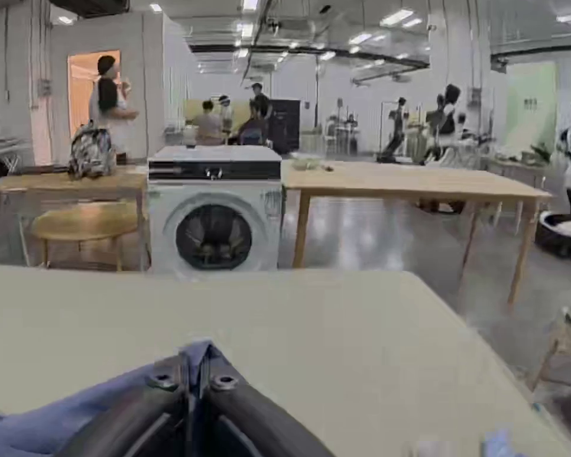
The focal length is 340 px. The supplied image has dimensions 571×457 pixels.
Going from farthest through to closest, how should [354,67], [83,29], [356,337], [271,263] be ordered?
1. [354,67]
2. [83,29]
3. [271,263]
4. [356,337]

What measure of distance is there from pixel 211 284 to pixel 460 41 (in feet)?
22.36

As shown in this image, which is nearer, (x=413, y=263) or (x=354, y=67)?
(x=413, y=263)

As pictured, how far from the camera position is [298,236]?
164.1cm

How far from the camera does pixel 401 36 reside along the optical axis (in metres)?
7.15

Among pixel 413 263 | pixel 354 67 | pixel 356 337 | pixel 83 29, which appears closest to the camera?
pixel 356 337

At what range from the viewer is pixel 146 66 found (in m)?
5.36

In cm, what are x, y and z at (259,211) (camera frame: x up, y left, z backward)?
(7.2, 11.4, -147.6)

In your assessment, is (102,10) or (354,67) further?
(354,67)

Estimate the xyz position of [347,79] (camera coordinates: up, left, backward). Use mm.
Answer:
(3487, -1629, -7584)

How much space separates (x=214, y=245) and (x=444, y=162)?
3.52 meters

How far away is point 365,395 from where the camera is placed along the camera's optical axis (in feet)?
1.89

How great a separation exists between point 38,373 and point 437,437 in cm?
73.7

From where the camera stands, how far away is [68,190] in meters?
1.33

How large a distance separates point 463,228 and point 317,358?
3.49 metres

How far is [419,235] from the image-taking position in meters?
3.34

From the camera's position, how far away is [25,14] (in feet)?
12.71

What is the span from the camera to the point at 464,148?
387.5 cm

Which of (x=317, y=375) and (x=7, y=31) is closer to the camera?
(x=317, y=375)

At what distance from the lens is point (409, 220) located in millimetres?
3827

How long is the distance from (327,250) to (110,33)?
563.4 cm

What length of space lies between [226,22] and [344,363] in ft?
28.46

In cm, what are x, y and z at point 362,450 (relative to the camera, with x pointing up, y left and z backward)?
(-34.3, -14.3, -45.8)
